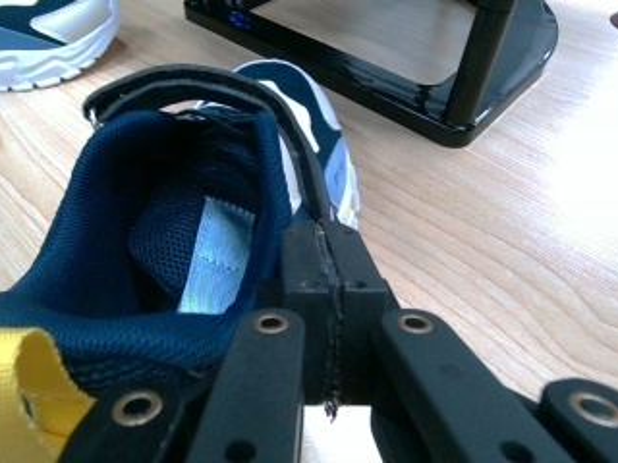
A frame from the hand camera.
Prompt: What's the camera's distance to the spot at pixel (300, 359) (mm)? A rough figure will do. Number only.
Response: 64

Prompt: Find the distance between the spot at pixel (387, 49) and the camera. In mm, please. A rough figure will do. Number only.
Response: 325

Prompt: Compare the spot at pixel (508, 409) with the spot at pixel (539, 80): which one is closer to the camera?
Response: spot at pixel (508, 409)

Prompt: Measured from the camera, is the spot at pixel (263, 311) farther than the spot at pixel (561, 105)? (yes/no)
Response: no

